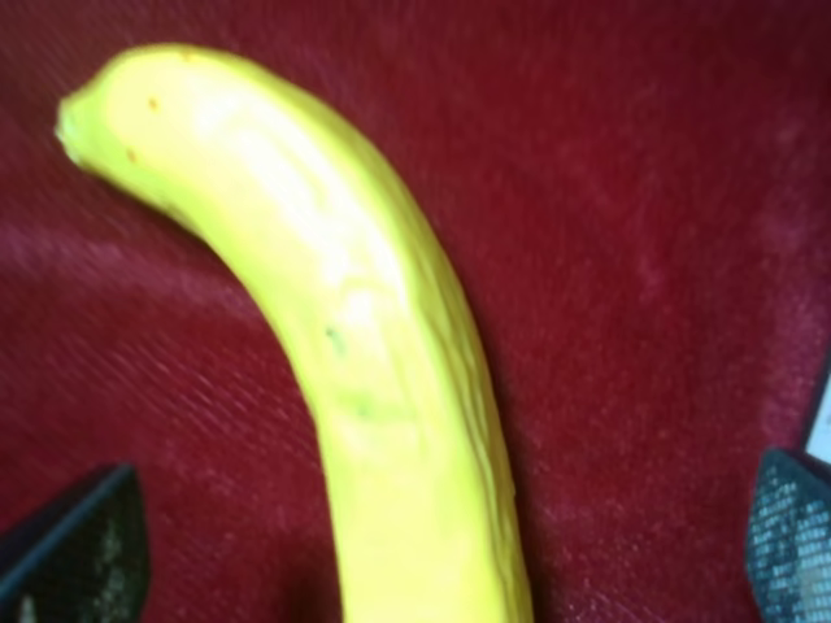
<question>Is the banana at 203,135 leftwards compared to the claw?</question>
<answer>Yes.</answer>
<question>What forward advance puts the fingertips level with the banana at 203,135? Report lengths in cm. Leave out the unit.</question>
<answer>4.7</answer>
